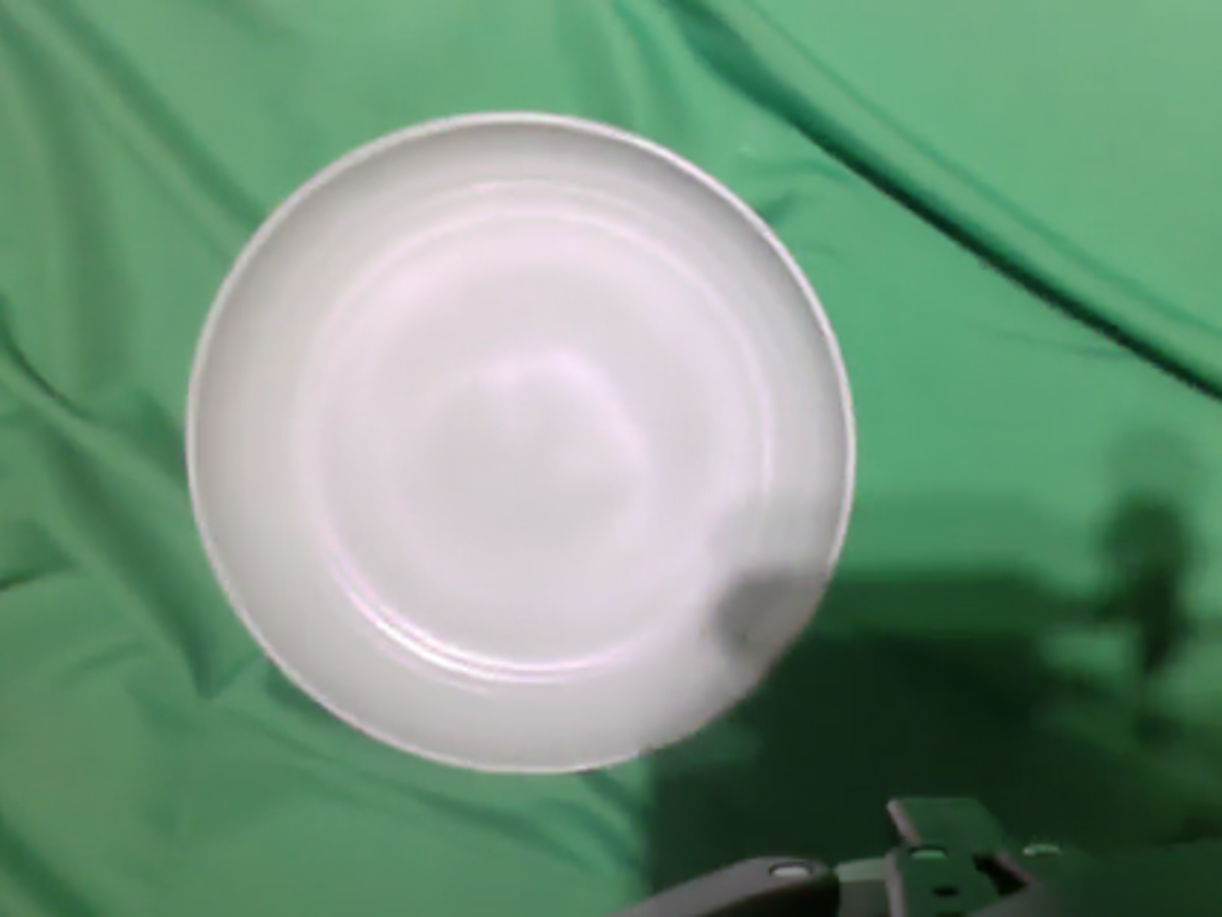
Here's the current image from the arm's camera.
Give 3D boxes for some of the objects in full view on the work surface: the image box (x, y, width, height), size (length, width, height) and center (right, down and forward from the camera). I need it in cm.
- white plate: [189, 113, 664, 659]; [19.3, 19.3, 2.0]; [-2.5, -0.2, 40.8] cm

